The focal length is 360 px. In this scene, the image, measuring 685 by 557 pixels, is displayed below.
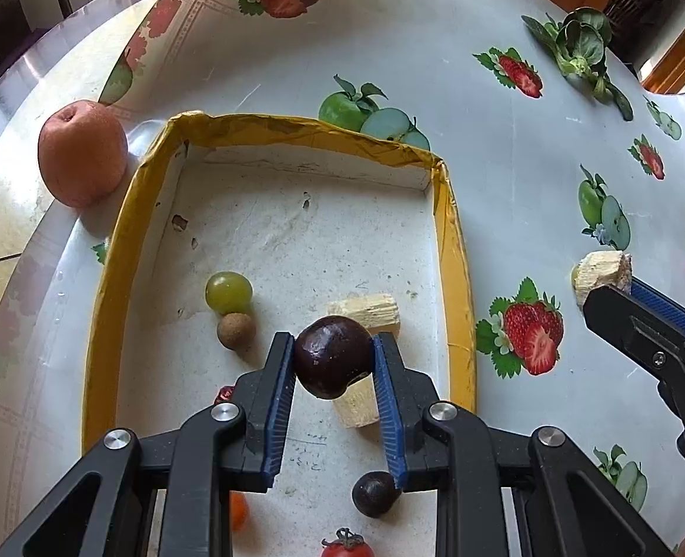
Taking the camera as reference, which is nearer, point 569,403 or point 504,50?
point 569,403

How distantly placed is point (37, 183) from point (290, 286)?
0.265 m

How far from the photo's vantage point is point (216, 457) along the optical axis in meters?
0.066

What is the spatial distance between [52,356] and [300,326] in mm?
166

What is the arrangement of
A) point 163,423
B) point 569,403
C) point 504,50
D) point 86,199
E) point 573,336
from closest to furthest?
point 163,423 → point 86,199 → point 569,403 → point 573,336 → point 504,50

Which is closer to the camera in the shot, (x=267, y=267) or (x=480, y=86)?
(x=267, y=267)

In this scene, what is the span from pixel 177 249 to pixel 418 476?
7.59 inches

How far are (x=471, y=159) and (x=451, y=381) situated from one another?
0.180 m

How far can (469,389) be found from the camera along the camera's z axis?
178 mm

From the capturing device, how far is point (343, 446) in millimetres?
190

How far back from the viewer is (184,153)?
216mm

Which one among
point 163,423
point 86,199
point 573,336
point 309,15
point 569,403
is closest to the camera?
point 163,423

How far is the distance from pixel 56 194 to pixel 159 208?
0.263ft

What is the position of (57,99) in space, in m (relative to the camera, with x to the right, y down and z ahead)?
(-0.317, -0.191, 0.271)

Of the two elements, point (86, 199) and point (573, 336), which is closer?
point (86, 199)

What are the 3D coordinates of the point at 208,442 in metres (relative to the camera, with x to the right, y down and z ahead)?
(-0.029, 0.036, 0.069)

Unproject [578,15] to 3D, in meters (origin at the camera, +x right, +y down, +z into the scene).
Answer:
(0.327, -0.346, 0.314)

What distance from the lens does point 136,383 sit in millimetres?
176

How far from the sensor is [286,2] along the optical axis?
0.867ft

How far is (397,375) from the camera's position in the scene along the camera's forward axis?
99mm

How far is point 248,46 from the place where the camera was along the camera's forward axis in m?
0.257

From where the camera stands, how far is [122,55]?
0.207 meters

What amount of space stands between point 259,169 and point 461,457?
221 mm
